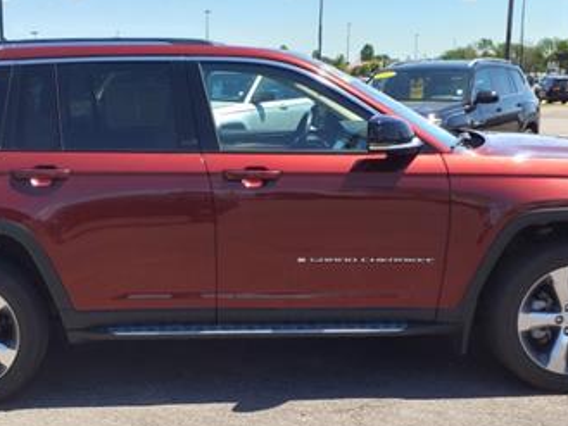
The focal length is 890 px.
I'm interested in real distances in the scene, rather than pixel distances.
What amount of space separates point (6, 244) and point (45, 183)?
1.28 ft

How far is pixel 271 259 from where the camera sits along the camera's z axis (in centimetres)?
437

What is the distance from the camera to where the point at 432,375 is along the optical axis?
4871 mm

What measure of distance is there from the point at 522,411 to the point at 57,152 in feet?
8.51

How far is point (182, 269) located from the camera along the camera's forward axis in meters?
4.34

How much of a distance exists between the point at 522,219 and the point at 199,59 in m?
1.78

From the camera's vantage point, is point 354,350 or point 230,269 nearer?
point 230,269

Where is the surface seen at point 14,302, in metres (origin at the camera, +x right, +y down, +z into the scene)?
(-1.33, 0.44, 4.31)

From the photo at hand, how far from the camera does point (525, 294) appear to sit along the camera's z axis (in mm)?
4532

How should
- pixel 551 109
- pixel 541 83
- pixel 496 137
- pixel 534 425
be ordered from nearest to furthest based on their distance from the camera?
1. pixel 534 425
2. pixel 496 137
3. pixel 551 109
4. pixel 541 83

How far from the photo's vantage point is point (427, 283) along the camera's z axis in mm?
4476

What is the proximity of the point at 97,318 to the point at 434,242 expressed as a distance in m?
1.71

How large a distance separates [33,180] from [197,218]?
815 mm

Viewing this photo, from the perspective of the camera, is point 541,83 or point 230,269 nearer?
point 230,269

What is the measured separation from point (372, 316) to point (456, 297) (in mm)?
432

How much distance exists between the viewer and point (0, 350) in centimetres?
433

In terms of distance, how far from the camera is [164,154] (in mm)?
4335

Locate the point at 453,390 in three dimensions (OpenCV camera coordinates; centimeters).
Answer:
(88, 92, 463)

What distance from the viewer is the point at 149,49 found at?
176 inches

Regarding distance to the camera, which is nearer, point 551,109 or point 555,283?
point 555,283

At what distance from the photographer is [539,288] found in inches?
181

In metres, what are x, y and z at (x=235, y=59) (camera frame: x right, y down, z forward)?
(-0.25, -0.77, 4.51)

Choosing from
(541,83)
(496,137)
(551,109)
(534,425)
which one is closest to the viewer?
(534,425)
